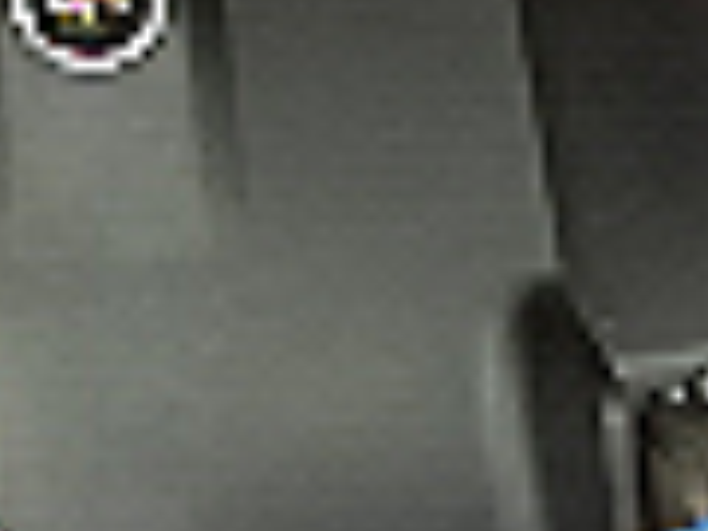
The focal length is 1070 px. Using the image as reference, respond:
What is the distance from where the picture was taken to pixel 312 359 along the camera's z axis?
42.0 centimetres

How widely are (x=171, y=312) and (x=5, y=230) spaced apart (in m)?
0.07

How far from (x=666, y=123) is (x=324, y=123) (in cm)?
16.5

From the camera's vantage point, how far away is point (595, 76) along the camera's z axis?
0.49 m

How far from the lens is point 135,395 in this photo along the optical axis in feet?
1.37

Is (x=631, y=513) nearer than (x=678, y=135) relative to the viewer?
Yes

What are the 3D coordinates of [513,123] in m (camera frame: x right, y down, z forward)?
(0.067, -0.059, 0.444)

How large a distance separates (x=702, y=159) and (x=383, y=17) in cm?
16.3

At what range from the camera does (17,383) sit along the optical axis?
415 millimetres

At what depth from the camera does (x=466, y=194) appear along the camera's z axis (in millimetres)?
435

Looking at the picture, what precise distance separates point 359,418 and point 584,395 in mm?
86

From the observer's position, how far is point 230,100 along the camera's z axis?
436 mm

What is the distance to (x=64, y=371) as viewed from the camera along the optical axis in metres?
0.42

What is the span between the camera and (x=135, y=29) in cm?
43.0

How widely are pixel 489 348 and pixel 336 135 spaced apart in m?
0.10

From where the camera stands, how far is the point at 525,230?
432 millimetres

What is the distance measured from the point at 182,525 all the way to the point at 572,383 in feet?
0.50

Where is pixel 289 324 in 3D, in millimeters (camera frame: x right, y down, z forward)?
(-23, 23, 422)

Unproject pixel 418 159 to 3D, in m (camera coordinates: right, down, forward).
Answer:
(0.027, -0.043, 0.438)
